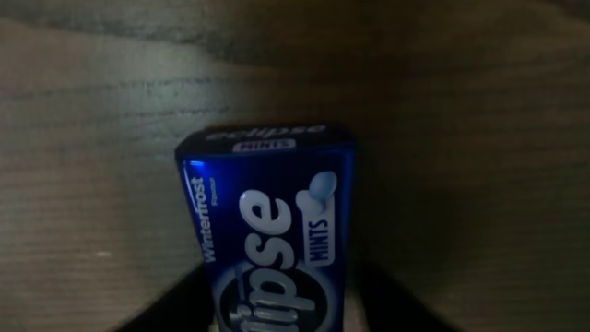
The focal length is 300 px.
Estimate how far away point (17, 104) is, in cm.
8.0
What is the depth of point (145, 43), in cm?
7.5
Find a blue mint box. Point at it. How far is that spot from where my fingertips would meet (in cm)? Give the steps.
Where the fingertips would meet: at (294, 261), depth ≈ 9.9 cm
Blue mint box: at (268, 231), depth ≈ 6.6 cm
Forward = object depth − fingertip depth = 6.6 − 9.9 = -3.3 cm
Right of the fingertips ≈ -0.6 cm
Down from the fingertips ≈ -1.7 cm
Distance = √(forward² + right² + down²) = √((-3.3)² + (-0.6)² + (-1.7)²) = 3.8 cm
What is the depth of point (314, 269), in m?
0.07
